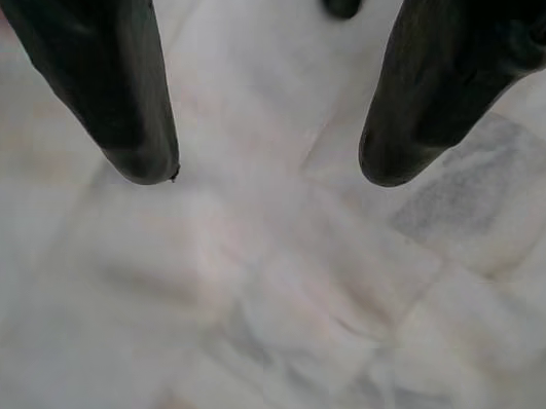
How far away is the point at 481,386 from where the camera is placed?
83.5cm

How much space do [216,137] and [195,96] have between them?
0.072 meters

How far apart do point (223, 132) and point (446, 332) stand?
56.0 cm

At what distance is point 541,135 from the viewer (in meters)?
0.672

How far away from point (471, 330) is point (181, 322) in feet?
1.824

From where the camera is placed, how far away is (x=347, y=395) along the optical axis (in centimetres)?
81.8

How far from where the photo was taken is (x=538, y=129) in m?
0.669

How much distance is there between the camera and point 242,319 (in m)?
0.771

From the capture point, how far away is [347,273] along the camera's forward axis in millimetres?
738

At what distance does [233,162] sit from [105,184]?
0.832 ft

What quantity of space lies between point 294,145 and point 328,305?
0.299 m

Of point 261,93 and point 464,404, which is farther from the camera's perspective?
point 464,404

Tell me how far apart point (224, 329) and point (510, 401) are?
602mm

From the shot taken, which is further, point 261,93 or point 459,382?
point 459,382

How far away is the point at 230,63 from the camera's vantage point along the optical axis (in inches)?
25.39

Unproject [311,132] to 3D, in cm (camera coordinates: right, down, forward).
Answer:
(6.1, -11.8, 67.0)

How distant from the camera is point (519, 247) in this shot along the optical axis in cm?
73.7

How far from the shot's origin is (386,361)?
31.54 inches

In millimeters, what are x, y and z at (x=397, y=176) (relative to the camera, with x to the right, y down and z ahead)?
(31, -7, 102)

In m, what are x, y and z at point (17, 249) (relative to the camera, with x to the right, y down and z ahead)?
(-0.504, 0.088, 0.800)
